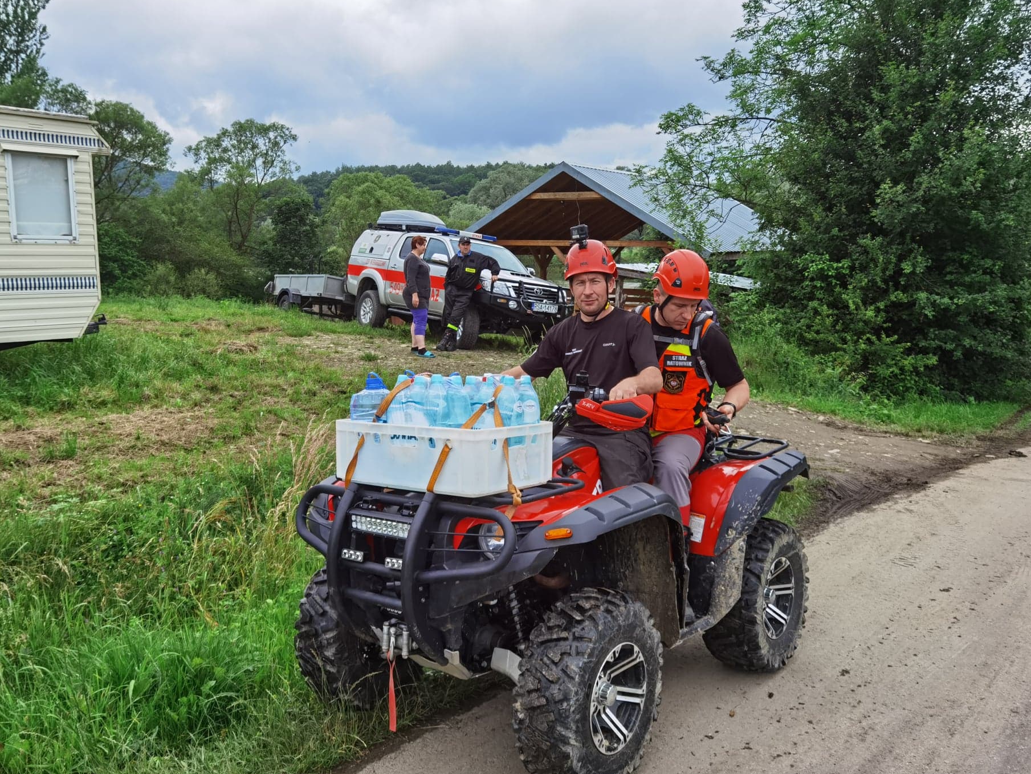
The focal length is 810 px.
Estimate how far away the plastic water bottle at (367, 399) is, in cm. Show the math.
Opposite edges: (377, 373), (352, 420)
Real size ~ 22.6 cm
Size in the image = sqrt((377 - 352)**2 + (420 - 373)**2) = 53 px
Depth = focal length * real size / size in the image = 810 * 22.6 / 53 = 345.4 cm
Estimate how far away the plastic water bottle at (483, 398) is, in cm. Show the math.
Opposite edges: (485, 374), (482, 429)
Real size ~ 22.6 cm
Size in the image = sqrt((485 - 482)**2 + (429 - 374)**2) = 55 px
Depth = focal length * real size / size in the image = 810 * 22.6 / 55 = 332.8 cm
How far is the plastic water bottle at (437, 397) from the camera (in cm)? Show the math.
Opposite edges: (436, 374), (435, 426)
Real size ~ 21.0 cm
Size in the image = sqrt((436 - 435)**2 + (426 - 374)**2) = 52 px
Depth = focal length * real size / size in the image = 810 * 21.0 / 52 = 327.1 cm
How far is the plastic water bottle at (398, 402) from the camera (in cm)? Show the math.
Opposite edges: (404, 375), (395, 424)
Real size ~ 20.9 cm
Size in the image = sqrt((404 - 395)**2 + (424 - 375)**2) = 50 px
Depth = focal length * real size / size in the image = 810 * 20.9 / 50 = 338.6 cm
